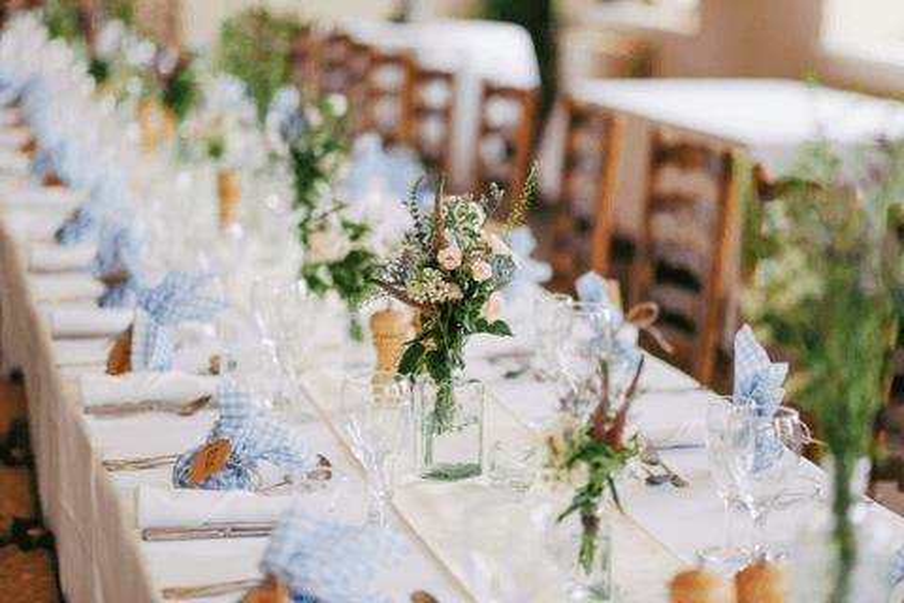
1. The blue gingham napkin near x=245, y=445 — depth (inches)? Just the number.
70.9
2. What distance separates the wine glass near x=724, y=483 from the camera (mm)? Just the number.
1657
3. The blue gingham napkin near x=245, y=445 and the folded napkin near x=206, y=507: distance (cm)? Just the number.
10.6
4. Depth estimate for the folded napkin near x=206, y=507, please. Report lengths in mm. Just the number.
1721
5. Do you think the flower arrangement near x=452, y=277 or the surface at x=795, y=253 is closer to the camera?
surface at x=795, y=253
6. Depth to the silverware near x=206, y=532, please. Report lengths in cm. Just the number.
170.9
